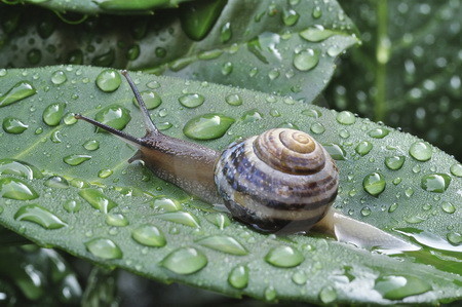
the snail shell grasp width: 22 millimetres
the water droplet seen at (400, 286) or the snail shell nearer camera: The water droplet
